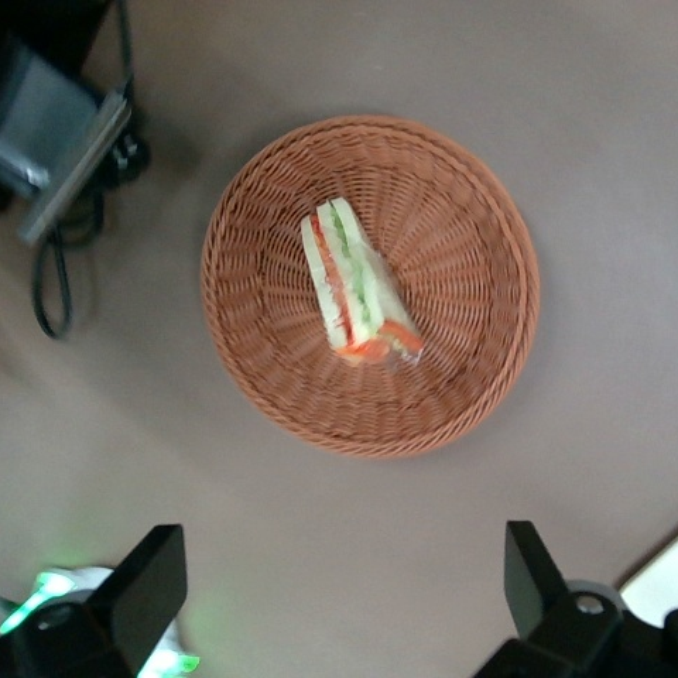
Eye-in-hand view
How far sideways must you move the gripper to be aligned with the sandwich at pixel (x=356, y=284), in cm? Digits only. Positive means right.
-3.8

End effector frame, image vertical: up or down toward the basket at pixel (x=465, y=212)?
up

Which way is the basket at pixel (x=465, y=212) from the fingertips, left or right, and how far, in cm? Digits only. Count right as positive.
5.5

Along the approach direction, how far must the gripper still advance to reach the basket at pixel (x=465, y=212), in cm? Digits only.
34.4

Determine, in the wrist camera frame, whether the TCP must shift up or down to point straight at the sandwich at pixel (x=356, y=284).
up

